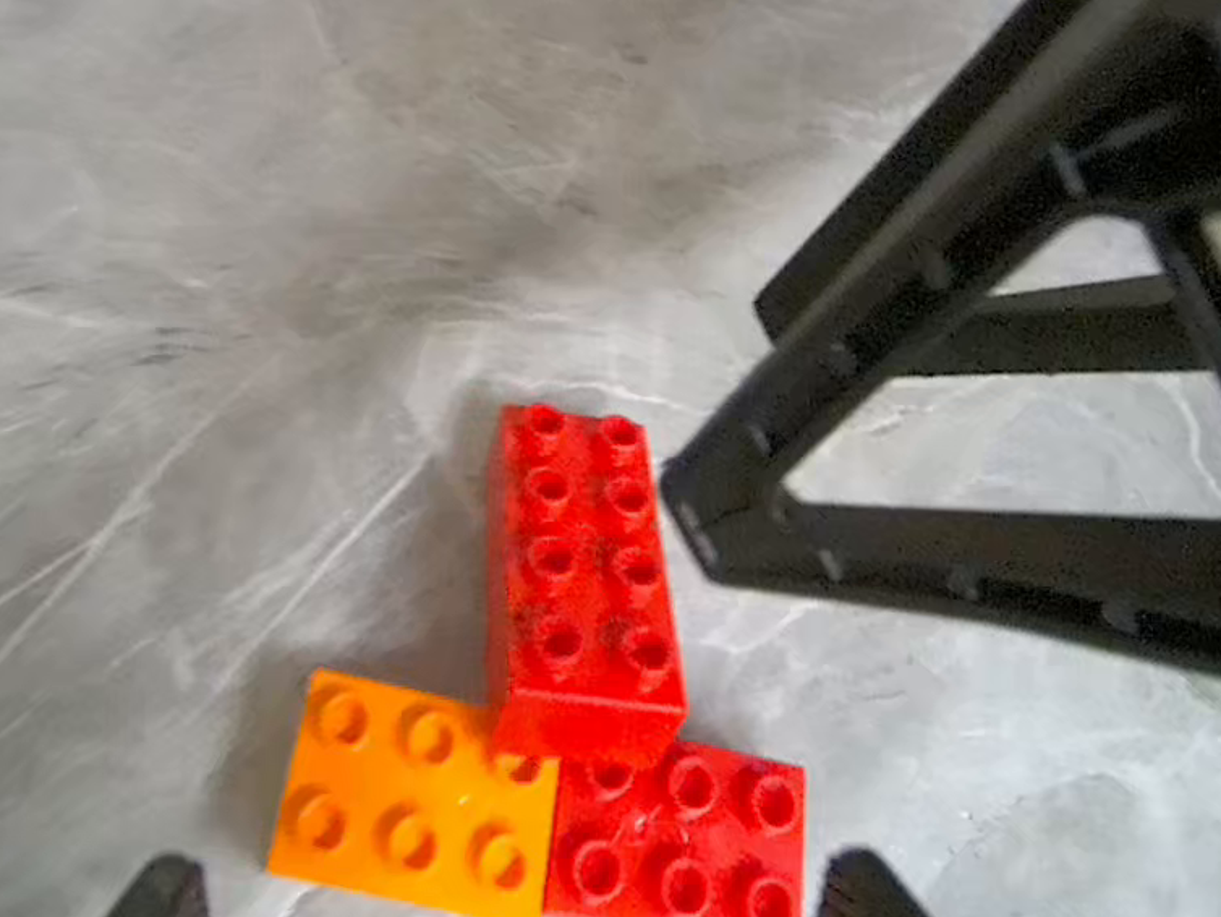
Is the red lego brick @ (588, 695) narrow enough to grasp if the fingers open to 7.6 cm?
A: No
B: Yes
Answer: B
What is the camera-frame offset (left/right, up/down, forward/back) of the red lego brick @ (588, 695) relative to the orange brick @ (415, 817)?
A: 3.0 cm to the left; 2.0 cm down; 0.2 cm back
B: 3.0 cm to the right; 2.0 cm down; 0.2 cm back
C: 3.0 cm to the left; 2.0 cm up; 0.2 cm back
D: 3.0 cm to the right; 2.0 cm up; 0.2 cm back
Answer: D
